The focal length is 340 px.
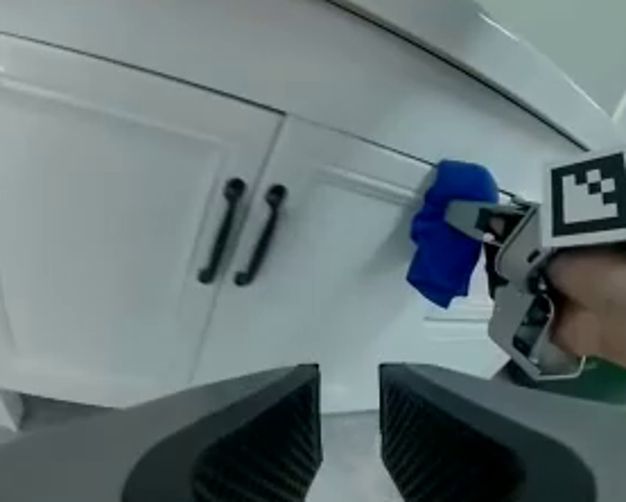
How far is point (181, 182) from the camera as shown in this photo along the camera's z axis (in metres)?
0.285

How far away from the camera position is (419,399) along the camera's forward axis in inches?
3.63

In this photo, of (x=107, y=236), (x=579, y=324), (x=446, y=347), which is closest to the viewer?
(x=579, y=324)

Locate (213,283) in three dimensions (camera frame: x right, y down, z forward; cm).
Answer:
(-10.6, 3.6, 36.5)

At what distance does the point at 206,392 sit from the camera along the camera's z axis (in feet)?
0.315

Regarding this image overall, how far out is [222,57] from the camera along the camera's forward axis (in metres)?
0.224

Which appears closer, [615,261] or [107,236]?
[615,261]

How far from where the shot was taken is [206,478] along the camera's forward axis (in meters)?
0.066

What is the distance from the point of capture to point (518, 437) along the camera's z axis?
0.206 ft

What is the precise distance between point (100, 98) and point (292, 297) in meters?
0.281

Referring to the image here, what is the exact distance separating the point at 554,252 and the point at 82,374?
0.555 m

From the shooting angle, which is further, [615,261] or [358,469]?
[358,469]

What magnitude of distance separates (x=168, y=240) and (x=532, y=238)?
1.020 feet

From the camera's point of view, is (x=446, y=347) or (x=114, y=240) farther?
(x=446, y=347)

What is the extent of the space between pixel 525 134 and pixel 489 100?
7.3 centimetres

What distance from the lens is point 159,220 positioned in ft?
1.003

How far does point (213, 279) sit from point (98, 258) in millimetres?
118

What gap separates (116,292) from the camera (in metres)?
0.350

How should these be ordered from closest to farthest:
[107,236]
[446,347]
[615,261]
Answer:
1. [615,261]
2. [107,236]
3. [446,347]

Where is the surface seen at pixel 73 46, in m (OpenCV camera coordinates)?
(-0.178, -0.139, 0.195)

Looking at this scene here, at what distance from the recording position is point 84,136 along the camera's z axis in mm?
242

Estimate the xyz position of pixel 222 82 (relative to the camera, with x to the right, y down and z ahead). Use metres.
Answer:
(-0.071, -0.125, 0.237)

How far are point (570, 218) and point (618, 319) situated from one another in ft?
0.229
